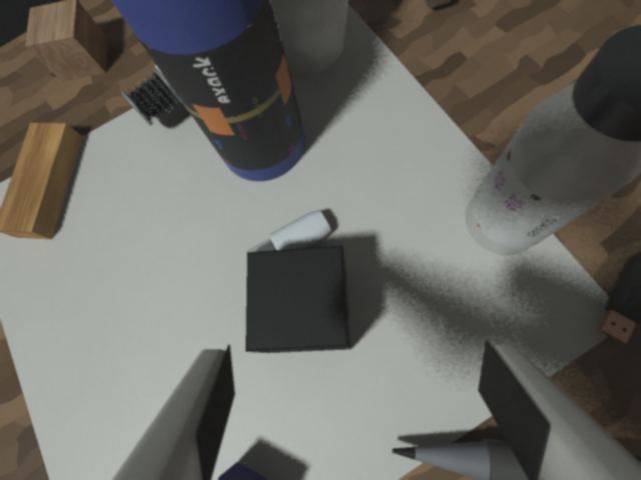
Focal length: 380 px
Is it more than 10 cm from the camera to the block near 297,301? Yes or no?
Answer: yes
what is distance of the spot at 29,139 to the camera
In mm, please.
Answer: 249 mm
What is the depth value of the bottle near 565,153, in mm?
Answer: 126 mm
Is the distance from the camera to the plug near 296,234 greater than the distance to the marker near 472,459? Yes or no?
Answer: yes
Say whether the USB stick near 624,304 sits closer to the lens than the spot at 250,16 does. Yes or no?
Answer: no
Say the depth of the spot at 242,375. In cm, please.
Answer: 20.6 cm
